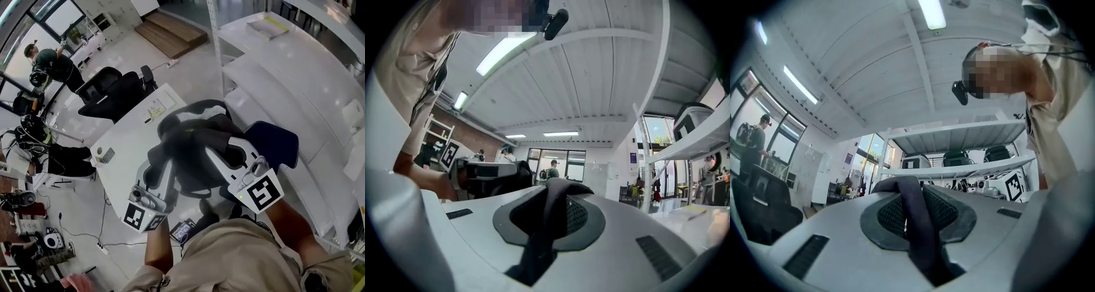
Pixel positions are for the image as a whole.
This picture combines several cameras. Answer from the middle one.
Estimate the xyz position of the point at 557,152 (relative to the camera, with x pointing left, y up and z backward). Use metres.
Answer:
(-0.305, -0.379, -4.793)

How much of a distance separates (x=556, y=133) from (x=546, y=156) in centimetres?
244.2

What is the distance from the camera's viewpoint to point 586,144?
13.031 ft

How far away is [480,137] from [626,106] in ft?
20.499

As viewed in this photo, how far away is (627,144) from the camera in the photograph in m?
3.123

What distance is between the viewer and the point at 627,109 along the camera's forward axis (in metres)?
1.611

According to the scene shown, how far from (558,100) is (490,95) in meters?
1.979

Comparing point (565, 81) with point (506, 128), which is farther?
point (506, 128)

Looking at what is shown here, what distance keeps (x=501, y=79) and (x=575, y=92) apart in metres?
1.661

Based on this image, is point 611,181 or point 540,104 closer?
point 540,104

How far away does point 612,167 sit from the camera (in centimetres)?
287.5

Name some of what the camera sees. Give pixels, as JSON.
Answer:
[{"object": "dark strap", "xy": [545, 229]}]

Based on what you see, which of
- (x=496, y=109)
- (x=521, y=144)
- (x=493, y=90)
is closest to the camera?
(x=493, y=90)

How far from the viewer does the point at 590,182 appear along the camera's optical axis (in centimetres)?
301.0

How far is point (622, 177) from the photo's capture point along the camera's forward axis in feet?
9.198

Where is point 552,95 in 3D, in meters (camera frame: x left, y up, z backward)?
(-0.020, 1.185, -1.845)

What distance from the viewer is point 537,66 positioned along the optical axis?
1.202m

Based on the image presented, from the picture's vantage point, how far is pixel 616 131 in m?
2.617
